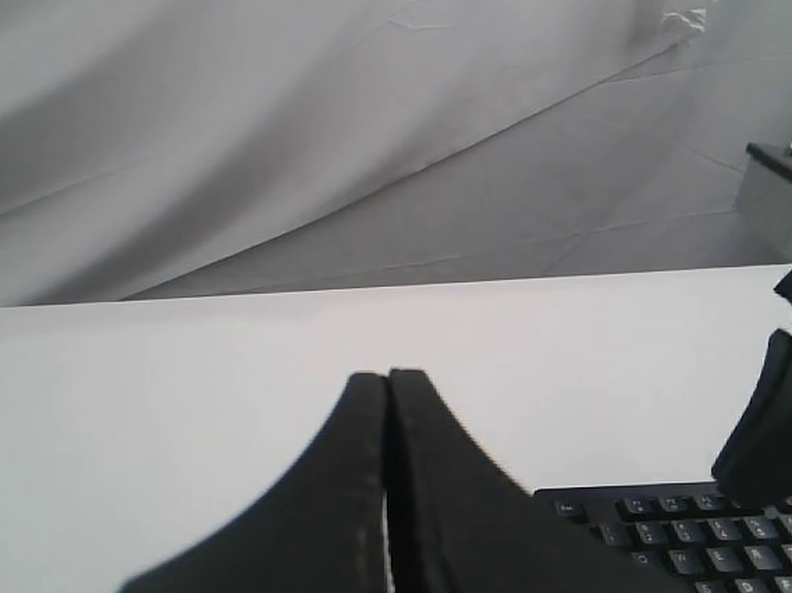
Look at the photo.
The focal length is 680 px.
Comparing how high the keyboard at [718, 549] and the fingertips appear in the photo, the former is lower.
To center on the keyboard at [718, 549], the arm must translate right.
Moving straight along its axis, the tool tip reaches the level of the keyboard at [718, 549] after 3.8 inches.
